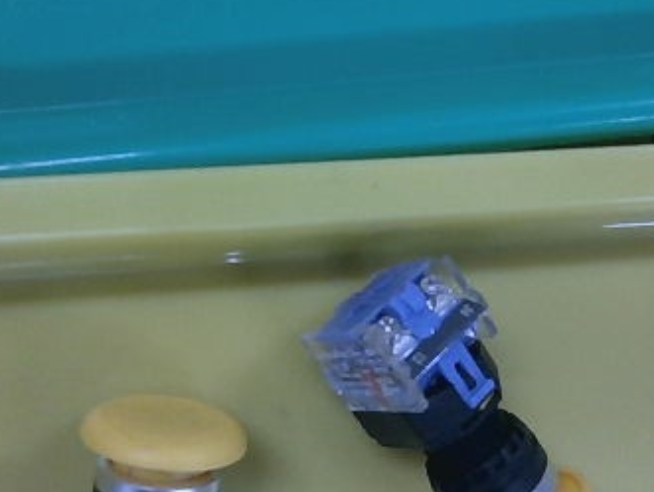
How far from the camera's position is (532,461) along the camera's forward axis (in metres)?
0.227

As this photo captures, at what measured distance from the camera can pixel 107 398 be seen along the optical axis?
0.782ft

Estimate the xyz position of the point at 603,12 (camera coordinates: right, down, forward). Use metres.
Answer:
(0.074, -0.062, 0.246)

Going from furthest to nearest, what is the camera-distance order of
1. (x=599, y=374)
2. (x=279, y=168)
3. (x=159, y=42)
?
(x=599, y=374), (x=159, y=42), (x=279, y=168)

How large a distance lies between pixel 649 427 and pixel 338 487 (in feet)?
0.297

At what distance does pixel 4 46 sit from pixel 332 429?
0.128 metres

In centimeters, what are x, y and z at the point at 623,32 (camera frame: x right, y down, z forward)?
(8.0, -5.7, 24.7)

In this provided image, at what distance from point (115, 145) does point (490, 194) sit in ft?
0.289

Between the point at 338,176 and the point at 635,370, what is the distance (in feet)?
0.355

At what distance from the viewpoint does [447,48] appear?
241 millimetres

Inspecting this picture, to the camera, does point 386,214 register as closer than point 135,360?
Yes

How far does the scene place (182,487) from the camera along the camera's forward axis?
8.30 inches

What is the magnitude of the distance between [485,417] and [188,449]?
7.2 cm

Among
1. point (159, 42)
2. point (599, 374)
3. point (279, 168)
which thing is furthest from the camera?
point (599, 374)

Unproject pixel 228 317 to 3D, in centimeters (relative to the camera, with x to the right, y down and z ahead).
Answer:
(-2.6, 1.9, 24.0)

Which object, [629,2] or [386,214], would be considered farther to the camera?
[629,2]

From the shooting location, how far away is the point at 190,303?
238 millimetres

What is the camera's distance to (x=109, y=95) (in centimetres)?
23.0

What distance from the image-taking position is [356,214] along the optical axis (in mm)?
215

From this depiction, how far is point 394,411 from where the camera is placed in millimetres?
224

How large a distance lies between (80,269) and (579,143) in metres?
0.128

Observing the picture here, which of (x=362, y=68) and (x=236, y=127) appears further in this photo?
(x=362, y=68)

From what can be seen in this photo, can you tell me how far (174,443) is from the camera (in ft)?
0.689
